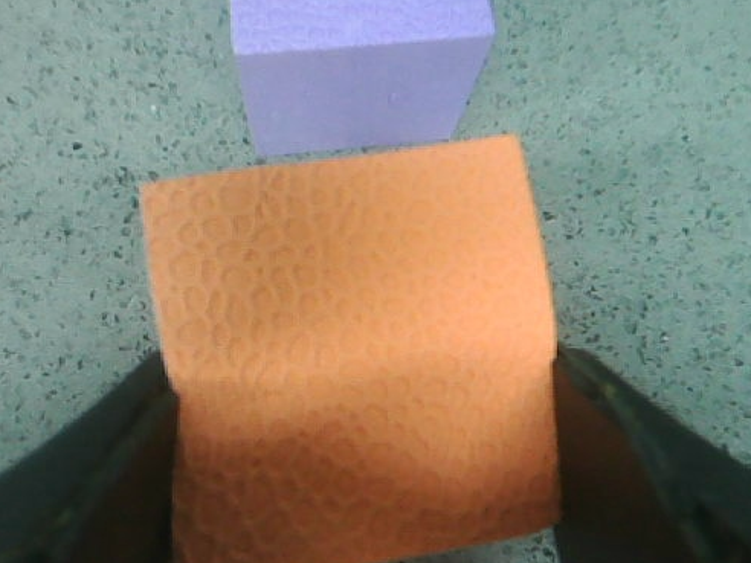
The orange cube seen at [356, 365] is roughly 5.4 cm across.
Of the two, the orange cube seen at [356, 365] and the purple cube seen at [350, 20], the one nearest the camera is the orange cube.
